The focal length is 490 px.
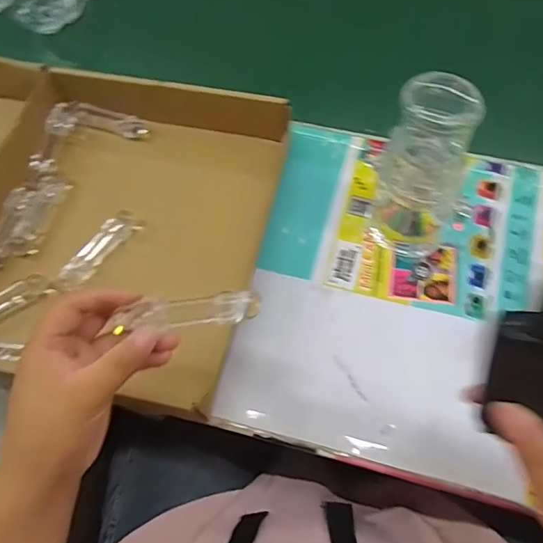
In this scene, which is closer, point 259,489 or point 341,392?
point 341,392

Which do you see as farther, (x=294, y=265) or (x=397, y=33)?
(x=397, y=33)

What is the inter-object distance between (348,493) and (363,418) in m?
0.137

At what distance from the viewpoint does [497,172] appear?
1.656ft

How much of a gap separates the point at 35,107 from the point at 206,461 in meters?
0.418

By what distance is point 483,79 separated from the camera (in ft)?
2.870

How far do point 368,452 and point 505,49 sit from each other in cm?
76.8

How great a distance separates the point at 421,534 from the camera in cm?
44.3

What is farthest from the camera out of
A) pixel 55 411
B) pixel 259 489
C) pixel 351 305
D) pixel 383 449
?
pixel 259 489

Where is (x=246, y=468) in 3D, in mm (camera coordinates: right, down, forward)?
(-26, 216, 540)

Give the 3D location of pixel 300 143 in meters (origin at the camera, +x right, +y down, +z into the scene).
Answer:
(0.033, -0.141, 0.538)

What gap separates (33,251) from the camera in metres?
0.516

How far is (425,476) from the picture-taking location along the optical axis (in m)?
0.394

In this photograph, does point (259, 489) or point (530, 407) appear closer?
point (530, 407)

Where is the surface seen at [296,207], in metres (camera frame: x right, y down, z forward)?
(0.027, -0.066, 0.508)

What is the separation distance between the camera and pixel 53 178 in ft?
1.771

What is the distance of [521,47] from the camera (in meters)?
0.825

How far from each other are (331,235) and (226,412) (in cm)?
19.7

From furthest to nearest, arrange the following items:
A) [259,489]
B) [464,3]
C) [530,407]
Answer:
[464,3]
[259,489]
[530,407]

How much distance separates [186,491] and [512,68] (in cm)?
85.1

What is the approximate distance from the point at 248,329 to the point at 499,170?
0.311m

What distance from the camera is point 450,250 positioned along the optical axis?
18.57 inches

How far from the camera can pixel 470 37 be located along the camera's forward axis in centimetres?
85.0
